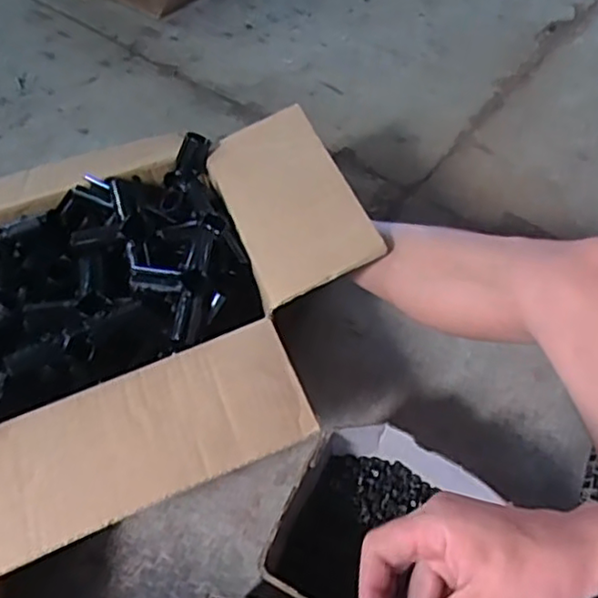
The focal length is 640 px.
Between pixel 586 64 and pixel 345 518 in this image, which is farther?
pixel 586 64

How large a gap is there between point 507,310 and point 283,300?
0.229 metres

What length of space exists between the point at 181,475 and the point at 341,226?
0.289 meters

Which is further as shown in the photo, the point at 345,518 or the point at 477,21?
the point at 477,21

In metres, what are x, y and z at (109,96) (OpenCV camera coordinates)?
(-0.319, -0.344, 1.096)

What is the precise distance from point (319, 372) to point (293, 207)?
0.646ft

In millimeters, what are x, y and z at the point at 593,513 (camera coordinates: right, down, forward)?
(170, 123, 370)

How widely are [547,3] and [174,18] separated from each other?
749mm

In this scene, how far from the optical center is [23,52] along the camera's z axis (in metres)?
1.181

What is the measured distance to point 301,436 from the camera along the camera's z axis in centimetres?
59.2

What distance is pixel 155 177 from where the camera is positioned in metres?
0.810

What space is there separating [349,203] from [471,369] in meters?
0.253

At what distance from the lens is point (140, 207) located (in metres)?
0.765

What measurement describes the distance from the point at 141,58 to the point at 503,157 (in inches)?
25.99

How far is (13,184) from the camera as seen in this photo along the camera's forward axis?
2.787ft

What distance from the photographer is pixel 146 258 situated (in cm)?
72.0

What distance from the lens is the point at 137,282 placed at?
0.677 meters

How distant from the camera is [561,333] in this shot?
1.746 feet

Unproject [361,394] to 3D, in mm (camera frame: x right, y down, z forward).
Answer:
(74, 109, 756)

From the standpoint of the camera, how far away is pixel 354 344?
801 mm

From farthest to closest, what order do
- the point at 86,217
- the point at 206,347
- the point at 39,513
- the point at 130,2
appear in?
the point at 130,2 > the point at 86,217 > the point at 206,347 > the point at 39,513

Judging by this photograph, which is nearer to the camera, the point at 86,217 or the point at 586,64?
the point at 86,217

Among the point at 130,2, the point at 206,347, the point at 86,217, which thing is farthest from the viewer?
the point at 130,2
